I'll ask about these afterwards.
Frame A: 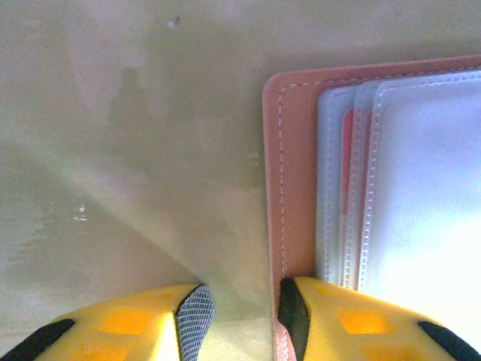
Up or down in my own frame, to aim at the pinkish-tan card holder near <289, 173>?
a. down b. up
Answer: b.
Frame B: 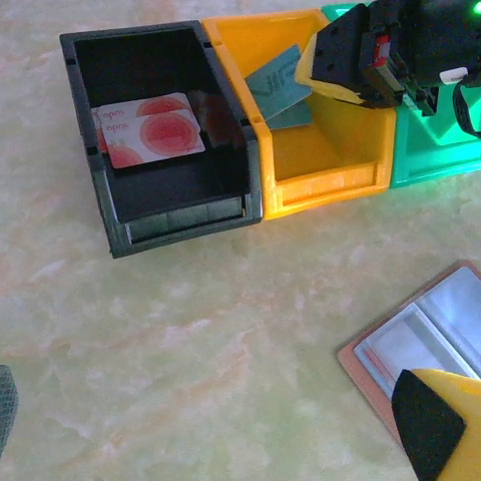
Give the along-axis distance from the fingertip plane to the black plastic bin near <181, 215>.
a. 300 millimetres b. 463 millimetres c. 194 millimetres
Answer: c.
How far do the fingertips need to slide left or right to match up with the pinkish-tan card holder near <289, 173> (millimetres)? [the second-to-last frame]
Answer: right by 11 millimetres
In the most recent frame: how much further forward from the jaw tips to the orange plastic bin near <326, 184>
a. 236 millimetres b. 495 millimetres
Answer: a.
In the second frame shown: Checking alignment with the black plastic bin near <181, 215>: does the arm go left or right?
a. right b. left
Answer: b.
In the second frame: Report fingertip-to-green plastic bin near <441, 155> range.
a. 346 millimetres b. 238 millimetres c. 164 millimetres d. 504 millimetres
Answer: a.
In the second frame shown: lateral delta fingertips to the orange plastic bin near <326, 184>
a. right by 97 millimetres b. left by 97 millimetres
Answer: a.
